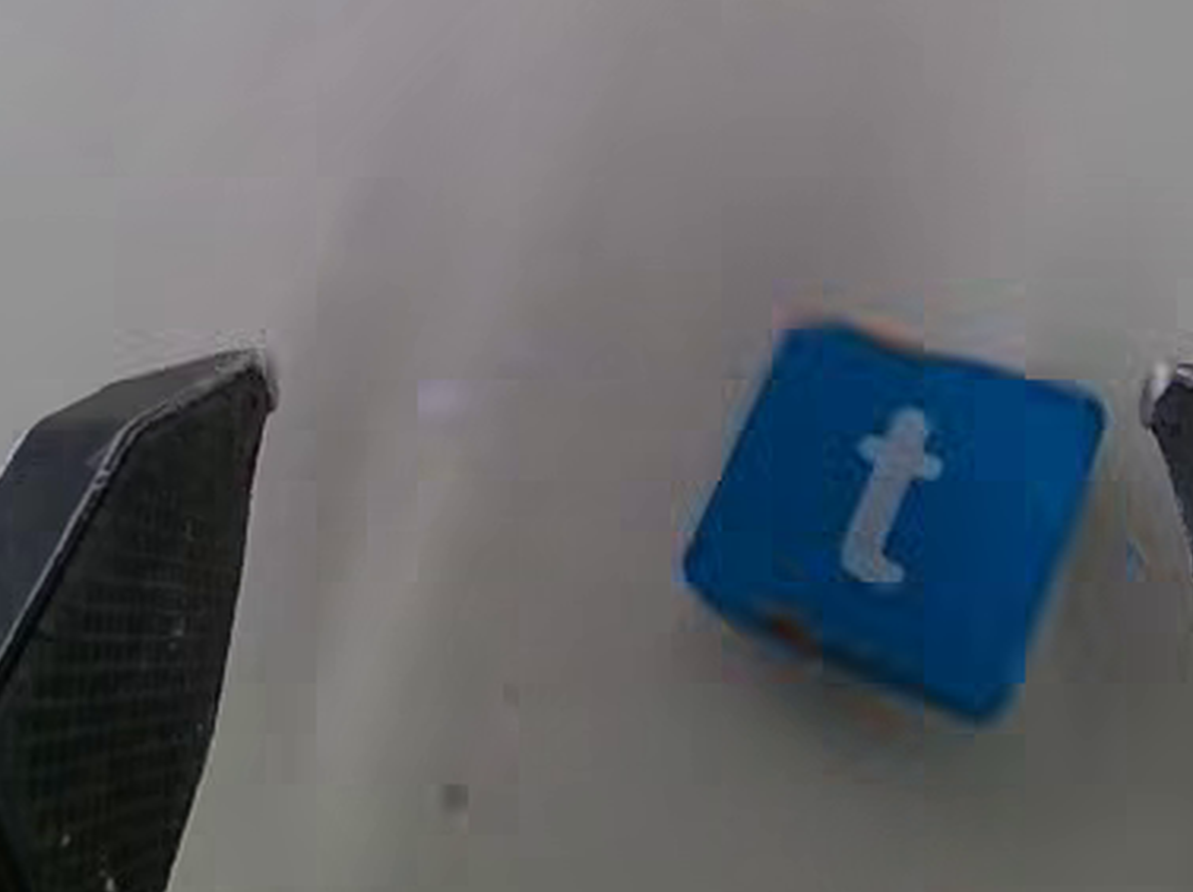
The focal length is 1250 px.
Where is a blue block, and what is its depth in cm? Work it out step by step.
Pixel: (887, 520)
Edges: (731, 453), (1055, 563)
Apparent span = √((1055 - 731)² + (563 - 453)²) = 342 px
Actual span ≈ 2.9 cm
Depth = focal length × actual span / apparent span = 1250 × 2.9 / 342 = 10.6 cm
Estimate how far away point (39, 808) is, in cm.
6.1
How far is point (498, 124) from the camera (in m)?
0.158
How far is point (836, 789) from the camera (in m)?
0.111
